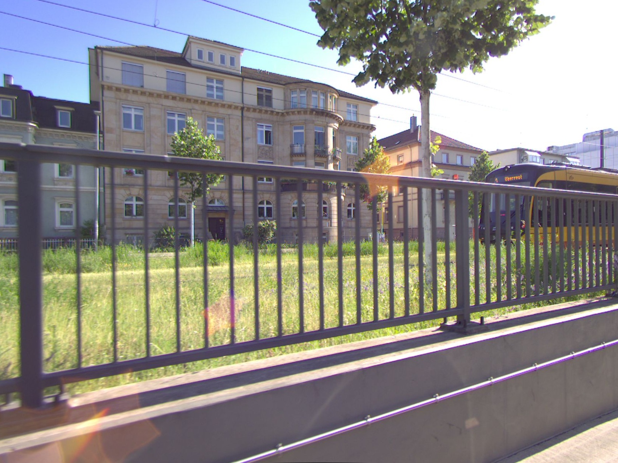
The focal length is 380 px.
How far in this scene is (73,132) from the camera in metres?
31.5

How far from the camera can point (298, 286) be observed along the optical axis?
5845 mm

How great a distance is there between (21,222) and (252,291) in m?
4.45

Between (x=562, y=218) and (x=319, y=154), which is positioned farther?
(x=319, y=154)

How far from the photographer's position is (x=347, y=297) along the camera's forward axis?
5.16 m

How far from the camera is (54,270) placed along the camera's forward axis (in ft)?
35.8

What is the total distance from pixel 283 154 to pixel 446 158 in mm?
24378

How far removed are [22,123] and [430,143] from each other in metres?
33.9

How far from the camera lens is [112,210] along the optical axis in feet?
108

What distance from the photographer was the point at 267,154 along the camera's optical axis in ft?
129

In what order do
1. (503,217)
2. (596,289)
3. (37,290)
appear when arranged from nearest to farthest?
(503,217), (596,289), (37,290)

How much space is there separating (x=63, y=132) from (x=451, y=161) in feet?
146

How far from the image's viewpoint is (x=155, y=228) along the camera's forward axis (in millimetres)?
31508

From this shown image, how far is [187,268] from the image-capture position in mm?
10715

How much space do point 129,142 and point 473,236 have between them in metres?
35.7

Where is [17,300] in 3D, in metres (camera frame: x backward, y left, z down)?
(-5.04, 3.76, 0.86)

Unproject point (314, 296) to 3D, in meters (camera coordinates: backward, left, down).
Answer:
(-5.31, -0.08, 0.88)

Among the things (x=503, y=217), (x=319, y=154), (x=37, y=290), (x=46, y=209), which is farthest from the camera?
(x=319, y=154)

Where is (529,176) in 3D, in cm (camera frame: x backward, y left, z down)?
(-1270, -752, -181)

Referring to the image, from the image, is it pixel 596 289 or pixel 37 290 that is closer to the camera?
pixel 596 289

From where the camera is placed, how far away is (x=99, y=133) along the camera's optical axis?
32.2m

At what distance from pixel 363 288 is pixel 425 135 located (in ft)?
7.06

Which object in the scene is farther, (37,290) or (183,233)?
(183,233)
